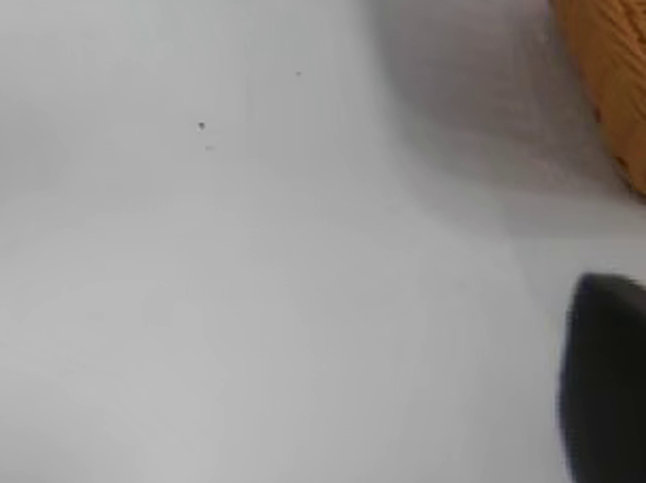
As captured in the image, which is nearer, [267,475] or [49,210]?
[267,475]

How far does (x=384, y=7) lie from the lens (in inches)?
20.05

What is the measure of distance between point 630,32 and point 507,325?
0.381 ft

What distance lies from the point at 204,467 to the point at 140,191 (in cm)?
11.6

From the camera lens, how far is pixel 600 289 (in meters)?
0.118

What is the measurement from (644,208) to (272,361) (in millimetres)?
171

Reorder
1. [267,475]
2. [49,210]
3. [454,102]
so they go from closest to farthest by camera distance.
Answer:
[267,475]
[49,210]
[454,102]

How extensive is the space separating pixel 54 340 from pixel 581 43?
250mm

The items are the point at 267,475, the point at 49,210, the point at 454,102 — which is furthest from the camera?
the point at 454,102

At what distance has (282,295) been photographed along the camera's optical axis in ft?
1.349

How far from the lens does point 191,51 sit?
1.564 feet

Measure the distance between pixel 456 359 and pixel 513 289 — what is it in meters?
0.041

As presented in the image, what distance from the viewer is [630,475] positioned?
0.113m

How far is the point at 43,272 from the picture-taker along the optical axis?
1.319 feet

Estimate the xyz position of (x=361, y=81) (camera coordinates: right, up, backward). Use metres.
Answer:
(0.017, 0.071, -0.480)

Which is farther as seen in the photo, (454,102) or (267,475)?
(454,102)

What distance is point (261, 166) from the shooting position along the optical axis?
44.5 cm

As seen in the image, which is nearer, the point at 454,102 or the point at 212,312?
the point at 212,312

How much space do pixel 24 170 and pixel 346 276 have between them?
133 mm

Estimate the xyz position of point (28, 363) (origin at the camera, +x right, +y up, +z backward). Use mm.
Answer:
(-102, -42, -380)

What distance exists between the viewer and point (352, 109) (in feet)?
1.541

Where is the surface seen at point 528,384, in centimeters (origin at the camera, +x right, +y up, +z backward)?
(7.3, -5.0, -40.5)

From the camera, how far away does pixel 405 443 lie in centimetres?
38.5
